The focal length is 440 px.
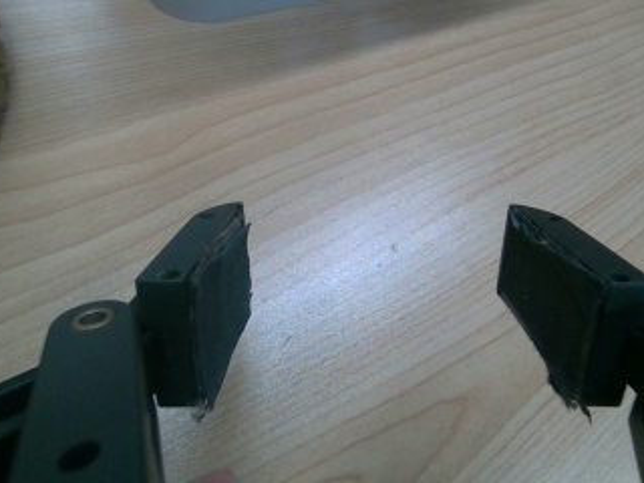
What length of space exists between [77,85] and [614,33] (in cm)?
29.2

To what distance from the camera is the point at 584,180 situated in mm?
186

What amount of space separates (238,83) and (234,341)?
12.2 cm

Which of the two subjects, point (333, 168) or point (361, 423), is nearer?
point (361, 423)

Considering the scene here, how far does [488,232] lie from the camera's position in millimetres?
163

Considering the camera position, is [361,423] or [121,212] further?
[121,212]

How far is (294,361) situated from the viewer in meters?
0.128

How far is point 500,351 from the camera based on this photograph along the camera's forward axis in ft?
0.458

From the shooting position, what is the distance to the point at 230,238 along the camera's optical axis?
0.092m

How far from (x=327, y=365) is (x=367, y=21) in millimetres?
172

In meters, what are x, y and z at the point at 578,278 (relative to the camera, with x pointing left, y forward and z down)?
(-0.046, 0.075, 0.007)

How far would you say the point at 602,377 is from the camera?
74mm

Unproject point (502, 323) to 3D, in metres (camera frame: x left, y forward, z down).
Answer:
(-0.061, 0.145, 0.028)

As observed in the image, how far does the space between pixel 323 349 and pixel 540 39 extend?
217mm

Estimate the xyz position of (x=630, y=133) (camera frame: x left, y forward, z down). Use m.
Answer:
(-0.155, 0.208, -0.054)

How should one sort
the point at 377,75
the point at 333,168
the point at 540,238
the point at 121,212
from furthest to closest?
the point at 377,75 > the point at 333,168 > the point at 121,212 > the point at 540,238

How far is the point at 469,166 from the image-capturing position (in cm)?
17.8

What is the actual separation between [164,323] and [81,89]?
13.0 cm

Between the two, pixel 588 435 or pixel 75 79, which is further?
pixel 75 79

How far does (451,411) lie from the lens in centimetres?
12.8

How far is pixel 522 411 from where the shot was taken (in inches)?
5.16

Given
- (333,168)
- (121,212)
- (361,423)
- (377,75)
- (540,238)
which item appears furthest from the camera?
(377,75)

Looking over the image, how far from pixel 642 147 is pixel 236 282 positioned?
0.705 feet
